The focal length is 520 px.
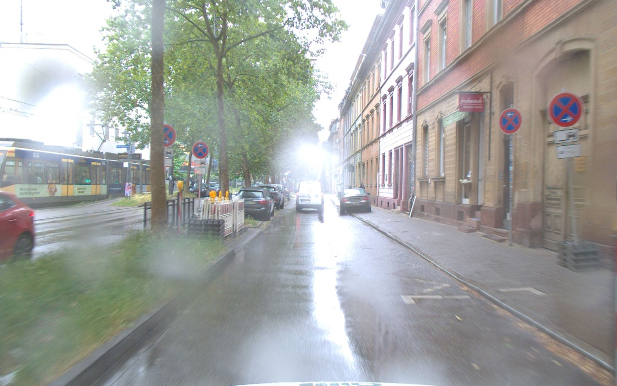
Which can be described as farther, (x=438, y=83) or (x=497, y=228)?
(x=438, y=83)

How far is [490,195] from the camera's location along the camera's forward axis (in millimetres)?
14667

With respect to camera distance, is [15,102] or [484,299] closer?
[484,299]

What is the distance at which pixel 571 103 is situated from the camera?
8.99 meters

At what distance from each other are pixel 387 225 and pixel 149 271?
12750 mm

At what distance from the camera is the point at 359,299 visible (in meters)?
7.10

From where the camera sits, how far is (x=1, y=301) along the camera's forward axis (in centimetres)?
482

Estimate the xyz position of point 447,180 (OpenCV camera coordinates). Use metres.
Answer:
(4.95, -0.33, 19.11)

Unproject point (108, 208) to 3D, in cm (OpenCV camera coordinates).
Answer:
(-1116, 97, 2828)

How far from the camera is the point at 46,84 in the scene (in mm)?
47874

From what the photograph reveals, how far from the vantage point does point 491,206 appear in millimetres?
14513

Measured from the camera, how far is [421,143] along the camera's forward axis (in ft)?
76.6

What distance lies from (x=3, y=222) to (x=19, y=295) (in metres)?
3.91

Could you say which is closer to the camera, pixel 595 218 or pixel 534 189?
pixel 595 218

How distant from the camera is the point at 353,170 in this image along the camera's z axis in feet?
190

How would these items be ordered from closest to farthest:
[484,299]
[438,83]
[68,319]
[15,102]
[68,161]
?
[68,319] → [484,299] → [438,83] → [68,161] → [15,102]

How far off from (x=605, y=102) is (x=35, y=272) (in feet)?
30.6

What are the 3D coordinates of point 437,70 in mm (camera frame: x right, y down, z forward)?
(4968, -4532, 20723)

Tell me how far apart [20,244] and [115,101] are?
1214 inches

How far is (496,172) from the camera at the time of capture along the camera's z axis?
12455 mm

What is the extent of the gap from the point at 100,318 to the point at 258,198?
18.3 m

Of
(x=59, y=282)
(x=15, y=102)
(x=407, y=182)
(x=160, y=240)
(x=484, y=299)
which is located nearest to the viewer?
(x=59, y=282)

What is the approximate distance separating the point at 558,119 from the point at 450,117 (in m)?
8.14
